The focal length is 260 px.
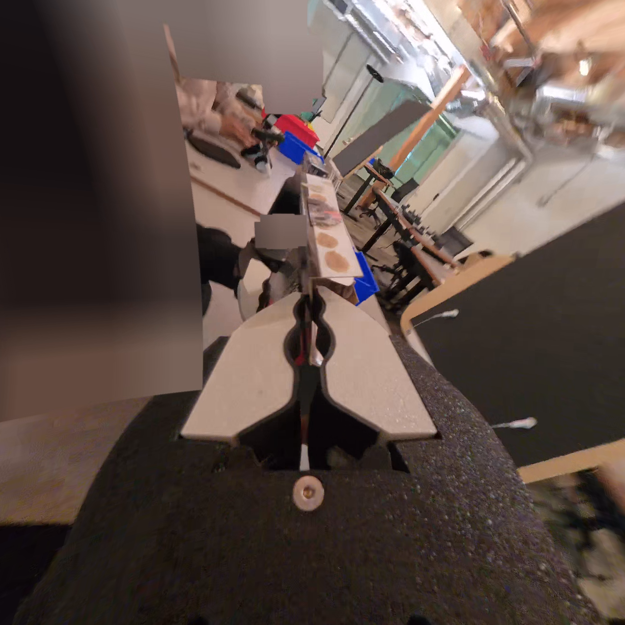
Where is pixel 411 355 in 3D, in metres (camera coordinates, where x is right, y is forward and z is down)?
(0.033, 0.087, 0.014)

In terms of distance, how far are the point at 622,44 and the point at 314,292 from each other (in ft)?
15.368

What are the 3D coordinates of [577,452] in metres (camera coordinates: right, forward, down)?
(0.314, 0.311, 0.166)

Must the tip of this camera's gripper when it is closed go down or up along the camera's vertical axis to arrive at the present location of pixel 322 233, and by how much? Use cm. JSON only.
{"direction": "up", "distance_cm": 3.0}

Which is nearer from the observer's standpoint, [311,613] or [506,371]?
[311,613]

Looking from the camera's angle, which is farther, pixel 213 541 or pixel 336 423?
pixel 336 423

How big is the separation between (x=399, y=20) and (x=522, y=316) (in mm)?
7029

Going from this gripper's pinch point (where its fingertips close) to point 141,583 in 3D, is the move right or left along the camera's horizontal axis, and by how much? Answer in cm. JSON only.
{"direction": "left", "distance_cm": 2.5}

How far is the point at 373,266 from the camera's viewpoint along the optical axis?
3347mm

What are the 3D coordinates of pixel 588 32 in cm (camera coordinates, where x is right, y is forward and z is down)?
(298.5, 283.4, -302.7)

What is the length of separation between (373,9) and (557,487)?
25.765 feet

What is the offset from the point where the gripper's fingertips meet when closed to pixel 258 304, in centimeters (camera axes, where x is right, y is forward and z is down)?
(-5.2, 11.5, 0.2)

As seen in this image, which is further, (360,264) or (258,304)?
(360,264)

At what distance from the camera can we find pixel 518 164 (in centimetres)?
492.2

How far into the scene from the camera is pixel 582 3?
9.901ft

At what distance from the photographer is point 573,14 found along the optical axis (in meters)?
3.063

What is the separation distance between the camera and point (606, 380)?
1.057ft

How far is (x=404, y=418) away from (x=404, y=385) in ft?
0.035

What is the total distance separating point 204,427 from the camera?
0.215 ft

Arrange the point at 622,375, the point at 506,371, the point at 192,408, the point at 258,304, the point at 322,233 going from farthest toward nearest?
1. the point at 506,371
2. the point at 622,375
3. the point at 258,304
4. the point at 322,233
5. the point at 192,408

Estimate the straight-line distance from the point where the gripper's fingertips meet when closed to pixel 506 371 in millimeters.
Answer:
396

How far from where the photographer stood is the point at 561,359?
359 millimetres

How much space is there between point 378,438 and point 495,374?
1.421 ft

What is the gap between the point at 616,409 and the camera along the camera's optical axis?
30.6cm

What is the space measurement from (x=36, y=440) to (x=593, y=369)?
24.76 inches

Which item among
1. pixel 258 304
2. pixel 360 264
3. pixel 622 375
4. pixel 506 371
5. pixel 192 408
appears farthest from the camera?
pixel 360 264

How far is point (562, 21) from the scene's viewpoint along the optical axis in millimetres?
3135
